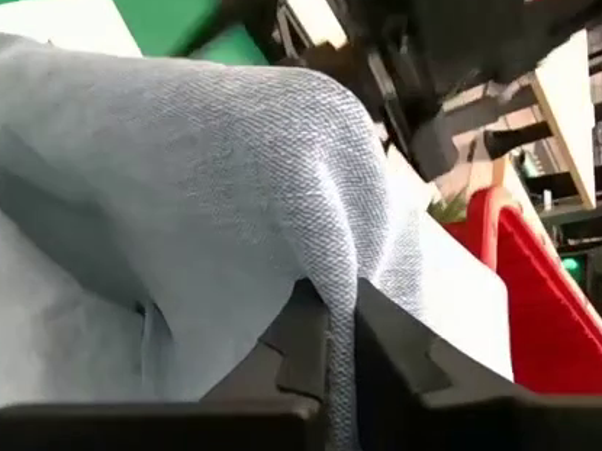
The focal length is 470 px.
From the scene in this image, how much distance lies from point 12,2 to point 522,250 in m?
0.44

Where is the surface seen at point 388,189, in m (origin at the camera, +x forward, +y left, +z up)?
(0.095, -0.017, 0.007)

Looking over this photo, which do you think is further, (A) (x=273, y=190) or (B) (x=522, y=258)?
(B) (x=522, y=258)

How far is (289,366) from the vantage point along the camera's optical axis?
65mm

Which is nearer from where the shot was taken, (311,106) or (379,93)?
(311,106)

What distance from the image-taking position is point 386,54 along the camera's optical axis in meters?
0.22

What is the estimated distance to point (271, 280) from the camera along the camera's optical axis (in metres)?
0.11

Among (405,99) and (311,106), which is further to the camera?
(405,99)

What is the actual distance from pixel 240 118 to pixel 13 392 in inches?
7.32

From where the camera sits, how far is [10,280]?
206 mm

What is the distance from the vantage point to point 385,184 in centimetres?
9.4

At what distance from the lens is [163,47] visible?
0.42 meters

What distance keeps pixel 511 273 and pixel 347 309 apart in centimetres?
38.9

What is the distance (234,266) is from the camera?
11.8 centimetres

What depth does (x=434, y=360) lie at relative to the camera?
0.221 feet

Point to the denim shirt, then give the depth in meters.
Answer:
[315, 257], 0.089 meters

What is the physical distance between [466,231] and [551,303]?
0.15m

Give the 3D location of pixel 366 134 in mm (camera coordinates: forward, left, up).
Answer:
(91, -12, 18)
